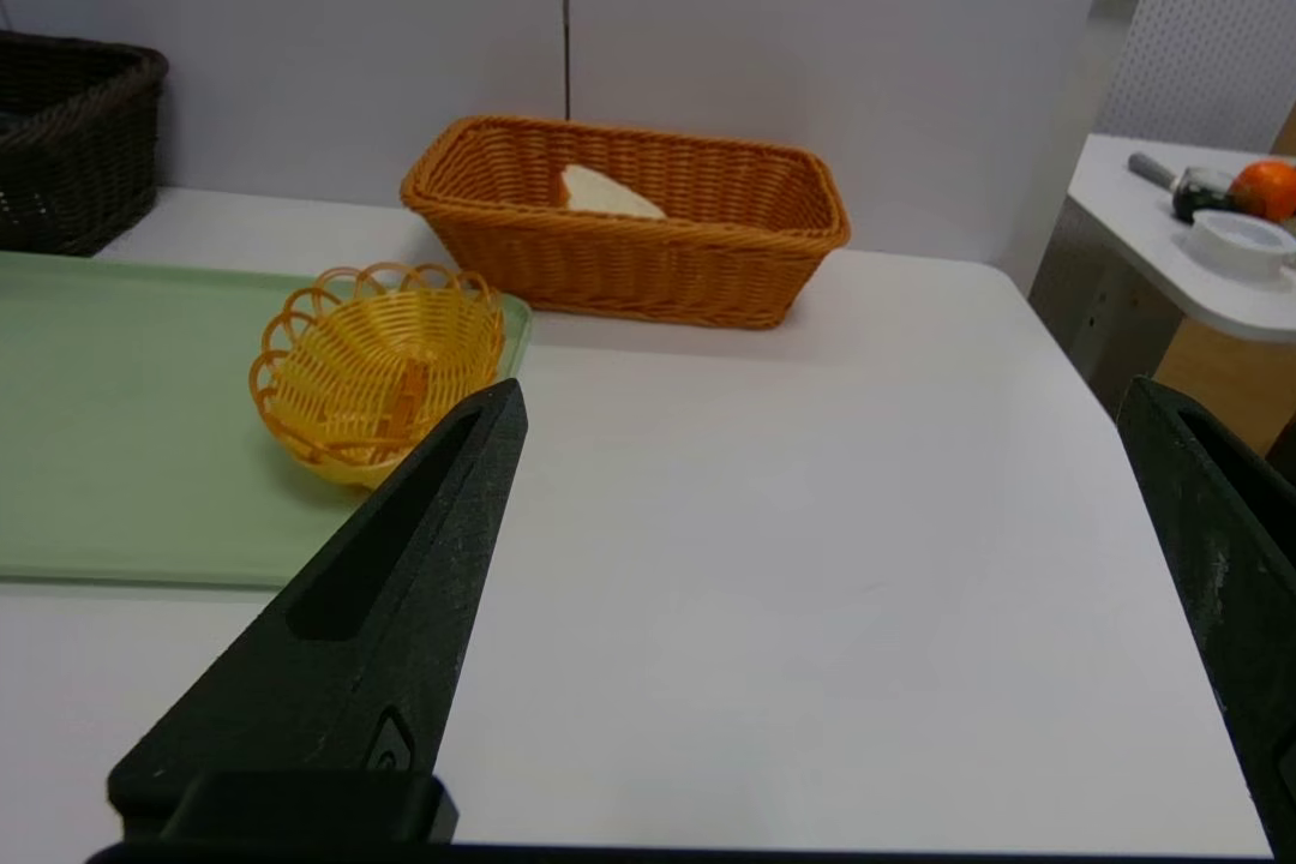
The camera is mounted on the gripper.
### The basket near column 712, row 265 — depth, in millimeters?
510 millimeters

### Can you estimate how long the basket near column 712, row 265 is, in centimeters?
27.0 centimeters

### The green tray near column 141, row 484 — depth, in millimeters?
370 millimeters

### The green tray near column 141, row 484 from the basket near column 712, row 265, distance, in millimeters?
330 millimeters

